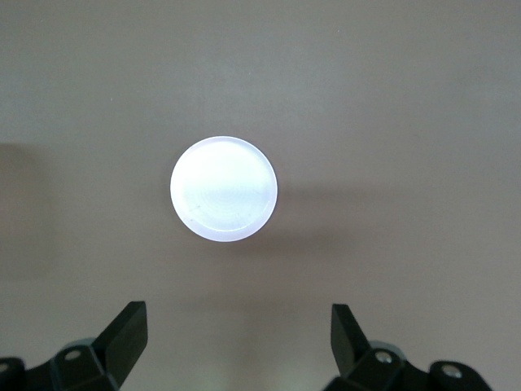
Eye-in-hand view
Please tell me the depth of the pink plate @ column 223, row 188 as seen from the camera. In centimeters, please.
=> It's roughly 55.3 cm from the lens.
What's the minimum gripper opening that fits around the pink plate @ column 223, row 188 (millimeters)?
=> About 185 mm.
